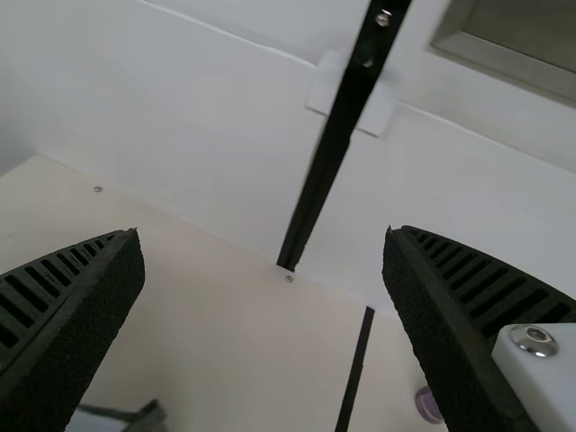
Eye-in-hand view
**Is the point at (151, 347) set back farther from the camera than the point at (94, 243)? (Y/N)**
Y.

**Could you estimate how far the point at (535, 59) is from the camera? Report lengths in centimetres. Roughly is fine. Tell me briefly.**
48 cm.

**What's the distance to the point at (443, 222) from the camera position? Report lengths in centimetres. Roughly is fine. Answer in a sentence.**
The camera is 50 cm from the point at (443, 222).

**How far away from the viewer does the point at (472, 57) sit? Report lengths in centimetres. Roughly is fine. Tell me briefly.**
51 cm or so.

